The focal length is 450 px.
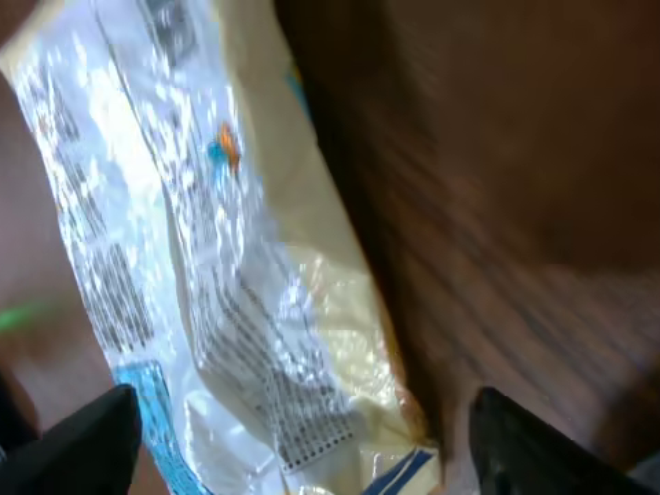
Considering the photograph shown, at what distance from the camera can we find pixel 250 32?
0.106 m

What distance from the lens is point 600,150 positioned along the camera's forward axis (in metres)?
0.105

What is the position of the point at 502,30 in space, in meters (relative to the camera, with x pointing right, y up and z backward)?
(0.042, 0.052, -0.110)

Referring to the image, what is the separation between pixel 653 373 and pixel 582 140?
5.7 centimetres

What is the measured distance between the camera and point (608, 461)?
0.119 metres

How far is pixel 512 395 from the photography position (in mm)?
128

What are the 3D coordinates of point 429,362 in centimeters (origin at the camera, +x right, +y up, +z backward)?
(3.0, -3.5, -13.9)

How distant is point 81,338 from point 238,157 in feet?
0.665

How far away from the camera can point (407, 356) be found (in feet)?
0.467

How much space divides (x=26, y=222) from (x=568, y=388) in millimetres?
285

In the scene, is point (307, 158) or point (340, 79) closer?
point (307, 158)

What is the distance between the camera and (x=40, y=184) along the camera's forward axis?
0.779 ft

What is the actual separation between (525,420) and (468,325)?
53mm

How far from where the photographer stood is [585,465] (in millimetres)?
65

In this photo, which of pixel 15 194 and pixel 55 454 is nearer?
pixel 55 454

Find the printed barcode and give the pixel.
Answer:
[310, 440]

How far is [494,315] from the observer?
0.126 metres

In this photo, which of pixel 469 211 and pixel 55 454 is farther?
pixel 469 211
